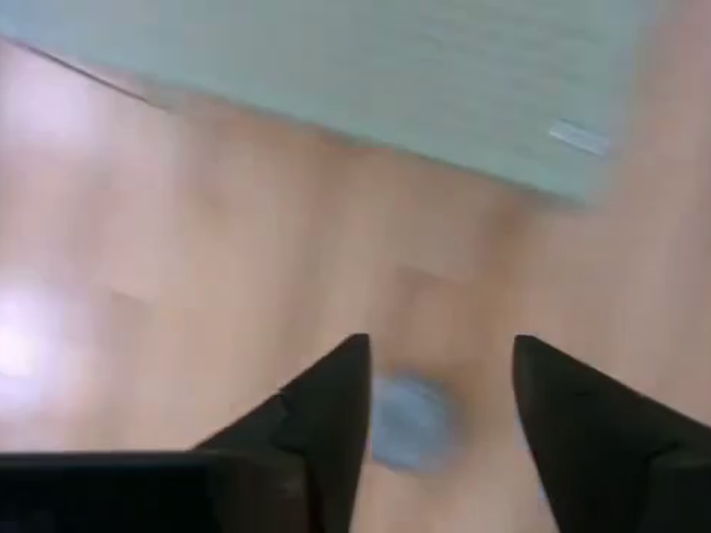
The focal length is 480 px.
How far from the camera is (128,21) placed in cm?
22.6

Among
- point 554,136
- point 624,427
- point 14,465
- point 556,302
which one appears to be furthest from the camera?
point 556,302

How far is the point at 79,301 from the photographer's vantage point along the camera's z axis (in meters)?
0.408

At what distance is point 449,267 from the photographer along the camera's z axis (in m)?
0.328

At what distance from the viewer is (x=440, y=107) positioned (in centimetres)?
19.0

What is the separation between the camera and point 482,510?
12.93 inches

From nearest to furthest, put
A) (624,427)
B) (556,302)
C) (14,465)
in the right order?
(14,465) < (624,427) < (556,302)

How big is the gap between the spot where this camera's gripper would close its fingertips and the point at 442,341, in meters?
0.229

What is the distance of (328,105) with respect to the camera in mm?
202

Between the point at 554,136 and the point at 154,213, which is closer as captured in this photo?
the point at 554,136

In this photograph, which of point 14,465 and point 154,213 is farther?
point 154,213

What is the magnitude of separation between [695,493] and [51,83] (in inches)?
19.06

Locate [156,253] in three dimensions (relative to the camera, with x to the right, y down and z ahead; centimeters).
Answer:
(-15.3, -1.0, 38.7)

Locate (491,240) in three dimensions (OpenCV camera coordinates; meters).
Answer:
(0.092, -0.018, 0.319)

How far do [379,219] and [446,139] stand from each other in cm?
15.2

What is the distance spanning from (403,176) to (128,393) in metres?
0.279

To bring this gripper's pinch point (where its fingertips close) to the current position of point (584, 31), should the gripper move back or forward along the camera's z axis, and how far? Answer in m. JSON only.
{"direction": "forward", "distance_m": 0.067}

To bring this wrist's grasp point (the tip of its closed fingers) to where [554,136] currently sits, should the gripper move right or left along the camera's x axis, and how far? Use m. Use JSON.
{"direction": "right", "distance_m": 0.057}

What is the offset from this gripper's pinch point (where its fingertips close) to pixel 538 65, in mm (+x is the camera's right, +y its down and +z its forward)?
(51, -98, 72)

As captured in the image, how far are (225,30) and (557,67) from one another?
141 mm

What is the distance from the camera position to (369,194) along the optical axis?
1.116 ft

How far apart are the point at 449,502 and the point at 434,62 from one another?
29.1 cm

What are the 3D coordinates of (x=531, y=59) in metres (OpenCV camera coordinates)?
(0.068, -0.080, 0.180)

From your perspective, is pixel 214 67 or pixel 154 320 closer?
pixel 214 67

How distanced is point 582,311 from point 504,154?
0.169 m

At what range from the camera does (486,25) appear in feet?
0.605

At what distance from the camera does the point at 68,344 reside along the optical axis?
0.413m
